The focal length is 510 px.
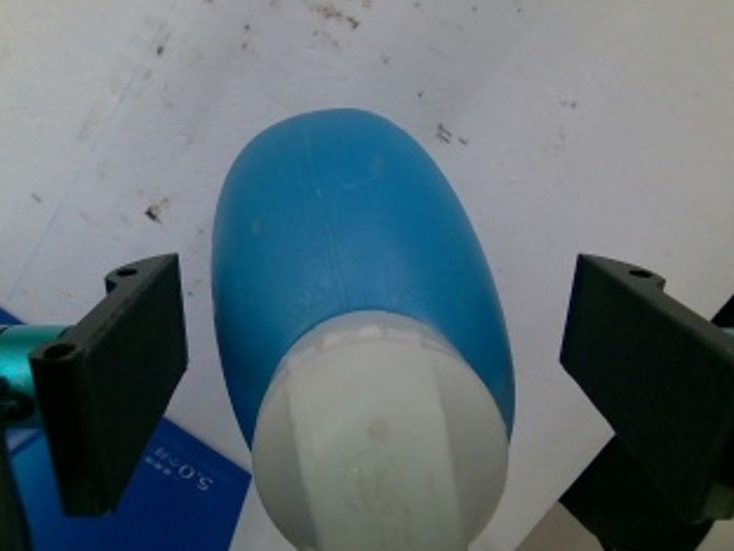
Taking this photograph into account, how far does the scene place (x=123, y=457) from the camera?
0.078m

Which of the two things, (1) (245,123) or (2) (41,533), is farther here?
(1) (245,123)

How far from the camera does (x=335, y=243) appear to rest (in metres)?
0.116

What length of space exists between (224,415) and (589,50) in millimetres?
251

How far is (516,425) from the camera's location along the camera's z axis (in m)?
0.272

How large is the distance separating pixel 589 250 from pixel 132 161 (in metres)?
0.226

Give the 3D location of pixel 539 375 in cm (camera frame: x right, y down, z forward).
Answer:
(8.8, 5.1, 26.8)

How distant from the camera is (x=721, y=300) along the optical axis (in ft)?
0.868

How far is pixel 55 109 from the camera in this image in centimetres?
23.2

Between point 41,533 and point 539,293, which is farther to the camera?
point 539,293

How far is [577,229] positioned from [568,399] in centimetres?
8.7

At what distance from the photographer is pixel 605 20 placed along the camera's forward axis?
0.237 metres

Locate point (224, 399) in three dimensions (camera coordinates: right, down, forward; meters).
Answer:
(-0.075, 0.065, 0.262)

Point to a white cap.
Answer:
(377, 446)

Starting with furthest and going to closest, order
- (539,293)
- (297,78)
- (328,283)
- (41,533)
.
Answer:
(539,293) → (297,78) → (41,533) → (328,283)

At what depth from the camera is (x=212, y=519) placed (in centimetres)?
22.3

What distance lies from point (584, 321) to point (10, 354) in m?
0.107

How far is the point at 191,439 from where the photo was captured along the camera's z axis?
0.858 feet
